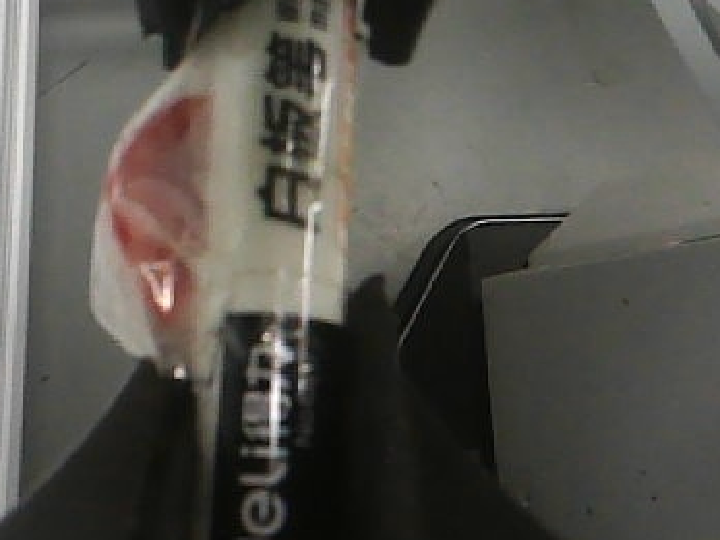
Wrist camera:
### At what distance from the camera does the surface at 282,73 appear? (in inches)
4.3

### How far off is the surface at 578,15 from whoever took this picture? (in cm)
108.7

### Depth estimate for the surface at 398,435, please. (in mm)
91

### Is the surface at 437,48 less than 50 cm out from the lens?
no

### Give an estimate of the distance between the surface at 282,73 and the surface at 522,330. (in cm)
68.4

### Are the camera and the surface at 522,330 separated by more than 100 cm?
no

